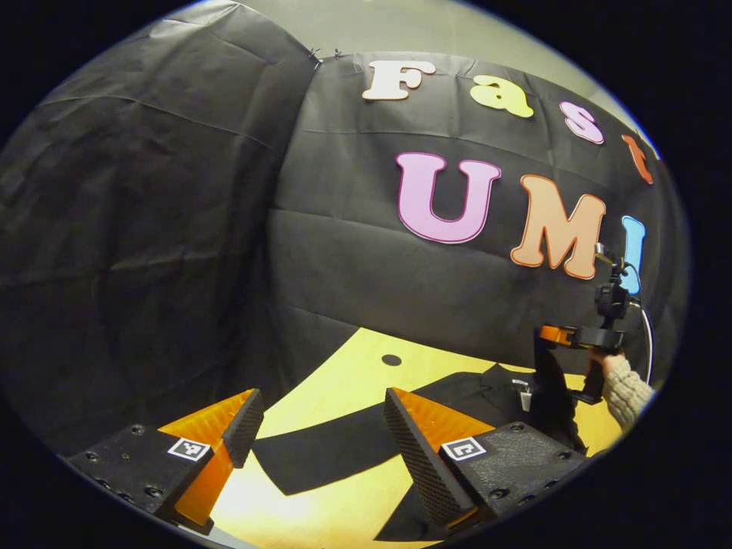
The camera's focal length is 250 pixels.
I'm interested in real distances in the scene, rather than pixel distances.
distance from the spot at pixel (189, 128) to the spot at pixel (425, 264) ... 75.9 cm
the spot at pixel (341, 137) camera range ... 73.3 cm
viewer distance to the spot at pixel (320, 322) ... 82.4 cm
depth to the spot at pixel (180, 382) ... 43.3 cm
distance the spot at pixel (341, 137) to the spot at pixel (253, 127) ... 31.6 cm
